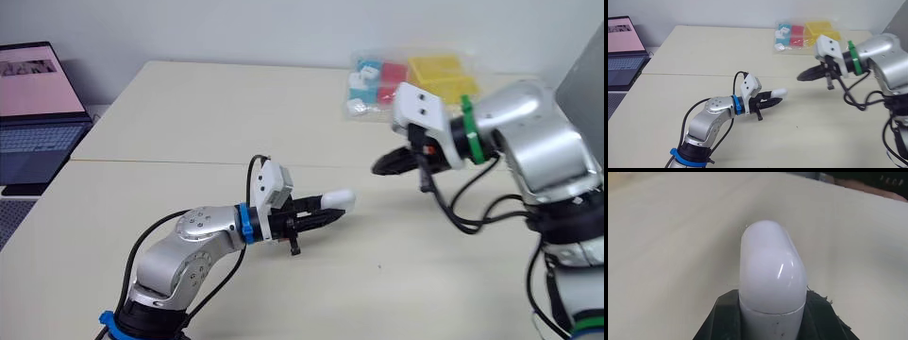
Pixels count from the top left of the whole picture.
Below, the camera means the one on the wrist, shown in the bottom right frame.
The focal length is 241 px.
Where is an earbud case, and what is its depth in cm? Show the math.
Location: (771, 282)
Edge pixels: (738, 292), (806, 295)
Size in the image = √((806 − 738)² + (295 − 292)²) = 68 px
Actual size ≈ 2.0 cm
Depth = focal length × actual size / size in the image = 241 × 2.0 / 68 = 7.1 cm
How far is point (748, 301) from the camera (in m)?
0.070
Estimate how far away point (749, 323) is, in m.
0.073
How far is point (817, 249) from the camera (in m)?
0.332
